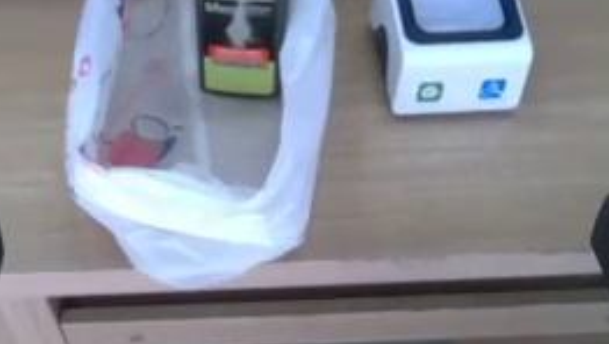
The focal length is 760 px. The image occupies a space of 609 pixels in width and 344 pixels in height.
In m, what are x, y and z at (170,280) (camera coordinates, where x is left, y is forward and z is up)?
(0.082, 0.457, -0.066)

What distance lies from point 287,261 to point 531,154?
7.98 inches

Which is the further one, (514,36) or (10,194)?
(514,36)

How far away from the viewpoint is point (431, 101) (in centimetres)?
57.7

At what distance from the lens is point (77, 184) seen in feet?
1.435

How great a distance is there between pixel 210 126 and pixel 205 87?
3.5 centimetres

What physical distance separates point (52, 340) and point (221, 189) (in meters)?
0.247

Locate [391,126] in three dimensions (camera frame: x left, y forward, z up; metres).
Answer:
(-0.061, 0.583, 0.031)

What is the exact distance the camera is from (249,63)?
561 mm

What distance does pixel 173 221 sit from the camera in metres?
0.431

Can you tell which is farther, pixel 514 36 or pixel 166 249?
pixel 514 36

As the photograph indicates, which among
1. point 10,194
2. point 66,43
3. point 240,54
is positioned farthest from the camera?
point 66,43

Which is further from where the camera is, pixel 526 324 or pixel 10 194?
pixel 526 324

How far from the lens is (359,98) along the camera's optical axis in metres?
0.599

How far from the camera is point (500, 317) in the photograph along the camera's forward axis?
0.609m

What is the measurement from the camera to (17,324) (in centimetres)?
55.0

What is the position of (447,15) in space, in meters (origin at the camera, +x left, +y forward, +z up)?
(-0.098, 0.576, 0.108)

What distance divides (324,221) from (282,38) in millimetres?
132

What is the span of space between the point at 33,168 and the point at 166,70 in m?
0.130

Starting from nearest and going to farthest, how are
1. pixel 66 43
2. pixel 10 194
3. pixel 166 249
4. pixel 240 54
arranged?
pixel 166 249, pixel 10 194, pixel 240 54, pixel 66 43

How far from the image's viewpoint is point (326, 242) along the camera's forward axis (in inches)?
19.97

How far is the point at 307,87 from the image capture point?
0.494 metres

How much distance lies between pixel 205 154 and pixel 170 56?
4.11 inches
